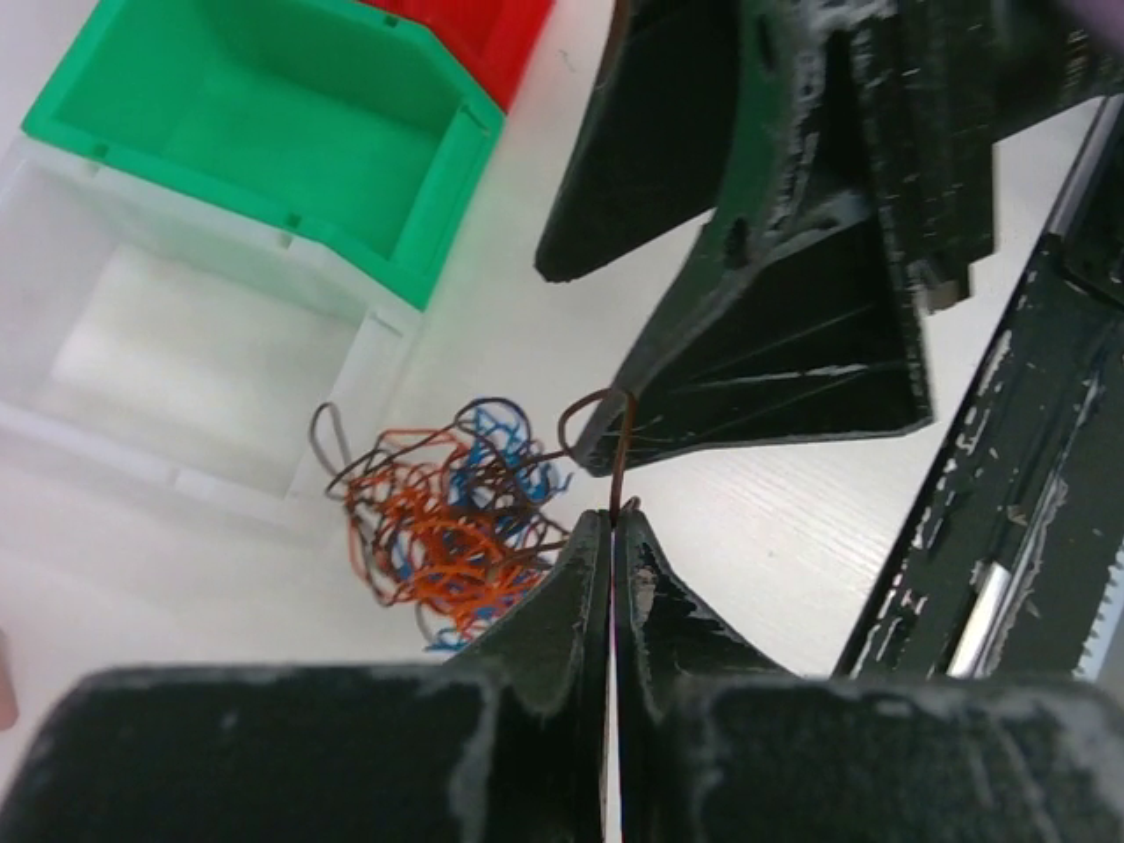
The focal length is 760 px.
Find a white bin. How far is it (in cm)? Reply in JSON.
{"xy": [137, 329], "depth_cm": 39.2}
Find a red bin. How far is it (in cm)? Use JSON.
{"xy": [499, 53], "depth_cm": 40.6}
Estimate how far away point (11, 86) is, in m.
0.411
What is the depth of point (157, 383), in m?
0.387
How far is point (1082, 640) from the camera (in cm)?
42.3
